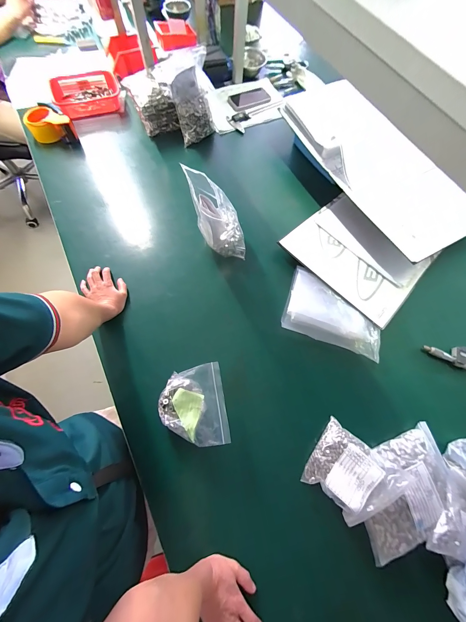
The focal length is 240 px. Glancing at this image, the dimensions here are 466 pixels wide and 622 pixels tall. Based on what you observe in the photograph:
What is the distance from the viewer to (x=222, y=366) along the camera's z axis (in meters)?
0.596

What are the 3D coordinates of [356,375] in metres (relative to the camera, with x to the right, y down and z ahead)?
(0.290, 0.151, 0.567)

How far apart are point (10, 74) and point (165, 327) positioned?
3.932ft

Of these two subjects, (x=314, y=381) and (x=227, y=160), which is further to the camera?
(x=227, y=160)

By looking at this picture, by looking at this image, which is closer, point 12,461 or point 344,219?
point 12,461

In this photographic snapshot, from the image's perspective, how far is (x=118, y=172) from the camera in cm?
76.9

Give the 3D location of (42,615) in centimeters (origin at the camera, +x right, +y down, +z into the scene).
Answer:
(-12.2, 19.4, 15.5)

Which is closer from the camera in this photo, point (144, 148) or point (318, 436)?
point (318, 436)

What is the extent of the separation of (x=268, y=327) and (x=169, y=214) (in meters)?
0.444

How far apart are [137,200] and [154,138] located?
283 millimetres

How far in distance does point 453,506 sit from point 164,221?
916mm

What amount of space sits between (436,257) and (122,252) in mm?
895

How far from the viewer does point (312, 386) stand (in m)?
0.565

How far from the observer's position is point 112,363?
0.542 metres

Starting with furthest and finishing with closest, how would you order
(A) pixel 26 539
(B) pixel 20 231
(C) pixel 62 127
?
(B) pixel 20 231, (C) pixel 62 127, (A) pixel 26 539

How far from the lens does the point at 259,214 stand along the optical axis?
0.842 metres

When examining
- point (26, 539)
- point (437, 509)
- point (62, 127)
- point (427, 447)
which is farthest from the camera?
point (62, 127)

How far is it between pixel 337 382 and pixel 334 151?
65.3 centimetres

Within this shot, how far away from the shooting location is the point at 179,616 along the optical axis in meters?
0.243

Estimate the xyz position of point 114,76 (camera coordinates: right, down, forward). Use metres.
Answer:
(-0.434, -0.860, 0.891)

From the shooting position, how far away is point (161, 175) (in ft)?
2.567

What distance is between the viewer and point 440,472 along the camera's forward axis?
48.8cm

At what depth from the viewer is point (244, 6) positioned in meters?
0.764
